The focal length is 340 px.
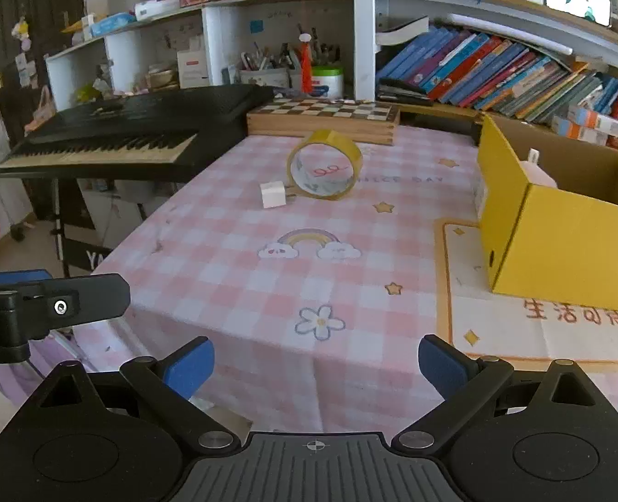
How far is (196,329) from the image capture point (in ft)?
0.942

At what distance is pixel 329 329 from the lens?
27.5 centimetres

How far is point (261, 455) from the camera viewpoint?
0.050 meters

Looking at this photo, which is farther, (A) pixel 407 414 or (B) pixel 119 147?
(B) pixel 119 147

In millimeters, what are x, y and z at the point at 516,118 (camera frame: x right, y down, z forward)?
(491, -317, 663)

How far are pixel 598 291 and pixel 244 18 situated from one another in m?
1.091

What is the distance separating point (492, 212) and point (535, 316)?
0.117m

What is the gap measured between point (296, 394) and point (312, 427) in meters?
0.078

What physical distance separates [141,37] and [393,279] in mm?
1203

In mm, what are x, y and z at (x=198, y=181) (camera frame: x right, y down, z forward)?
(-171, -107, 505)

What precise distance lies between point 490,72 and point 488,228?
0.530 meters

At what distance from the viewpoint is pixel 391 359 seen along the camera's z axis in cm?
24.8

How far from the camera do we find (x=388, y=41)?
62.8 centimetres

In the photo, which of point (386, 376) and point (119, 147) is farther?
point (119, 147)

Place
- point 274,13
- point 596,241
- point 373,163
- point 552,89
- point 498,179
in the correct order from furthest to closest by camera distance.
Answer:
point 274,13
point 552,89
point 373,163
point 498,179
point 596,241

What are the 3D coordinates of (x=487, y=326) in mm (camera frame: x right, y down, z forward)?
(154, 65, 264)

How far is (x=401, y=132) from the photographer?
25.62 inches

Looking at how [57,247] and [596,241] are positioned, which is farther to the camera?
[57,247]

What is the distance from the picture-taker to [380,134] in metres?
0.579

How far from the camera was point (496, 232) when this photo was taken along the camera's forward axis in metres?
0.300

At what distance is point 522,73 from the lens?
59.6 cm

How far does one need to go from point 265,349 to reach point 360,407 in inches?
3.98

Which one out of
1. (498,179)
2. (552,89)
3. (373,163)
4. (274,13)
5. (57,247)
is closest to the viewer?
(498,179)
